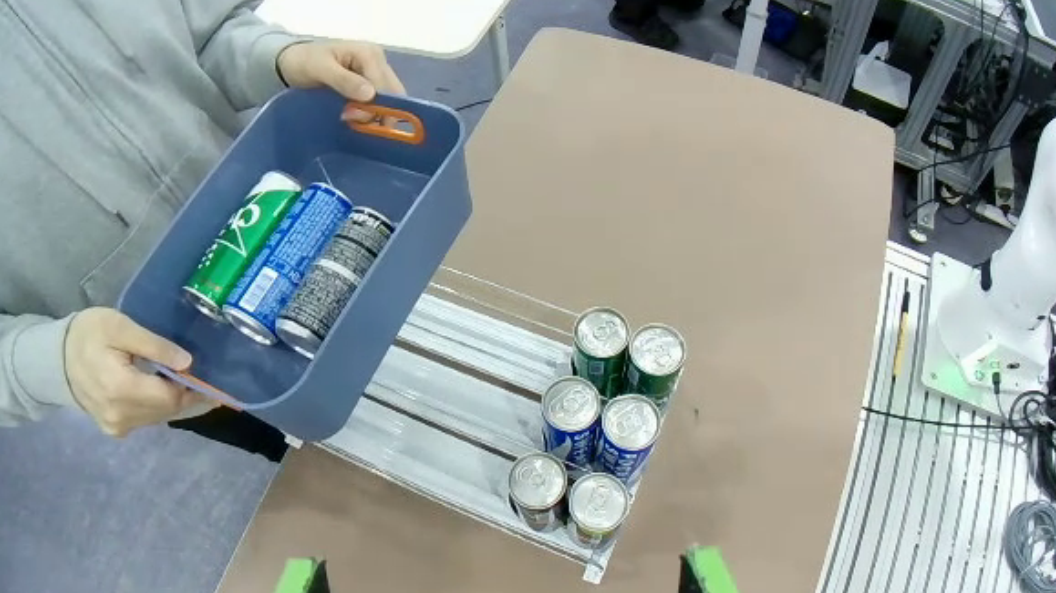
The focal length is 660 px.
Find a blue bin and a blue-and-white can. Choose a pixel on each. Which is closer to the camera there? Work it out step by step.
Blue bin: at (403, 172), depth ≈ 58.1 cm
Blue-and-white can: at (270, 281), depth ≈ 48.2 cm
Comparison: 48.2 < 58.1
Closer: blue-and-white can
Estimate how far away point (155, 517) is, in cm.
160.5
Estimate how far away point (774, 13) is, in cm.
224.3
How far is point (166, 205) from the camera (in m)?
0.59
